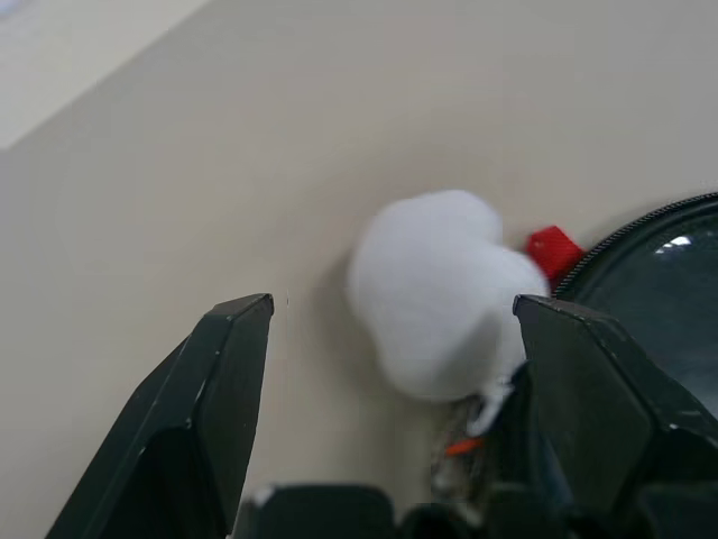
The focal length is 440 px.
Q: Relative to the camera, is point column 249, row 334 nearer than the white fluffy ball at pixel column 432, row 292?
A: yes
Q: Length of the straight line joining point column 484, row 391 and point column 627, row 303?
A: 5.6 cm
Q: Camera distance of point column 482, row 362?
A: 11.3 cm
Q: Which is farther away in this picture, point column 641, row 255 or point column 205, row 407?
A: point column 641, row 255
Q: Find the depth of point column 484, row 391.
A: 11.5 cm
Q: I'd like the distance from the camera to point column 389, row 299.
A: 12.0 cm
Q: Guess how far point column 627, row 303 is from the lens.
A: 13.3 cm
